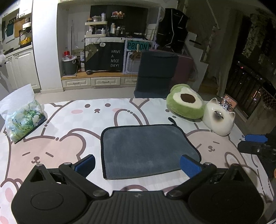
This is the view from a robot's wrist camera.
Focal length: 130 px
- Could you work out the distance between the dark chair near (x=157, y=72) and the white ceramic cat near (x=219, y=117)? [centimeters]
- 84.8 cm
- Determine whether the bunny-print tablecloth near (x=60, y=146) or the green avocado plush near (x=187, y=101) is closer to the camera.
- the bunny-print tablecloth
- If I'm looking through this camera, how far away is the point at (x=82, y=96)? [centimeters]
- 181.2 cm
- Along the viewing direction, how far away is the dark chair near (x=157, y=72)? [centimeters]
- 115.2 cm
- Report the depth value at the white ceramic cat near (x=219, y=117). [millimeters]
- 466 mm
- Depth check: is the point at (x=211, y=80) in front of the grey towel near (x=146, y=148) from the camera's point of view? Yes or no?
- no
